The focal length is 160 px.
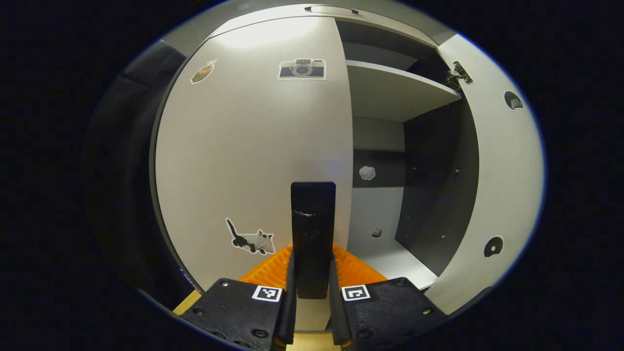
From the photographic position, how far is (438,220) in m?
0.25

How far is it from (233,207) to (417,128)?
0.45 m

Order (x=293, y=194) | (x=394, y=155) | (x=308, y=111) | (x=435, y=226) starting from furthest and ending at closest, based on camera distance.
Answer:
(x=394, y=155), (x=435, y=226), (x=308, y=111), (x=293, y=194)

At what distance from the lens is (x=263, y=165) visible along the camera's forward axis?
0.433 feet

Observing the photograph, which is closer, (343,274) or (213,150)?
(343,274)

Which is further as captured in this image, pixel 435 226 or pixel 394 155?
pixel 394 155

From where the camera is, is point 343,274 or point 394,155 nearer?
point 343,274

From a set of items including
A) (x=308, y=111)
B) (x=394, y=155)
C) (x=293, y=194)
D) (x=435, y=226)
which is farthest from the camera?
(x=394, y=155)

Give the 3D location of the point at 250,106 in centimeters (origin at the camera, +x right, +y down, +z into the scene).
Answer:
(-5.8, -7.7, 12.6)

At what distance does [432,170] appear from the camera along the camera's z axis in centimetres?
28.3

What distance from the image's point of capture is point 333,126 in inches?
5.01

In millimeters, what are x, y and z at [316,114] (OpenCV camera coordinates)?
(4, -63, 126)

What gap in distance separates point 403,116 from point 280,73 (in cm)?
36.4

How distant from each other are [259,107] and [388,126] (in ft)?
1.32

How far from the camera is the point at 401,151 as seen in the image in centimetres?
40.8

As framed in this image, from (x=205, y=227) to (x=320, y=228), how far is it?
0.446 ft

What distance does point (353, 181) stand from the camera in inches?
16.98

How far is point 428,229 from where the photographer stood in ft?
0.92

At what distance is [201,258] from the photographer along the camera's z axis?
0.15 m

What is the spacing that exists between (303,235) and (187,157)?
15.4 centimetres

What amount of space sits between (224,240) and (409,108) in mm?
441

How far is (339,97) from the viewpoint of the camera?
124 millimetres

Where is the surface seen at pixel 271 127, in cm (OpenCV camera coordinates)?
(-3.6, -5.0, 12.8)
